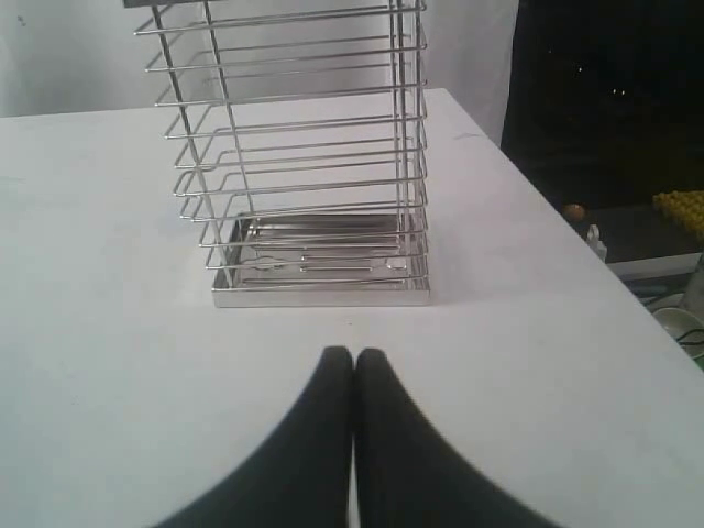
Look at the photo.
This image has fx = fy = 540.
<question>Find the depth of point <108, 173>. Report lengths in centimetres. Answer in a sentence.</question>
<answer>The camera is separated from point <108, 173> by 58.3 cm.</answer>
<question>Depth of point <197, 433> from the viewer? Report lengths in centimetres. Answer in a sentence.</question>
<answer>From the lens, point <197, 433> is about 31.1 cm away.</answer>
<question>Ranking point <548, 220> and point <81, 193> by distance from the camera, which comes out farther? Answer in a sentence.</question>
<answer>Of point <548, 220> and point <81, 193>, the one farther from the camera is point <81, 193>.</answer>
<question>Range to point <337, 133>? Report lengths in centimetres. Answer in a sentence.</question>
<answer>In camera coordinates, point <337, 133> has a depth of 65.5 cm.</answer>
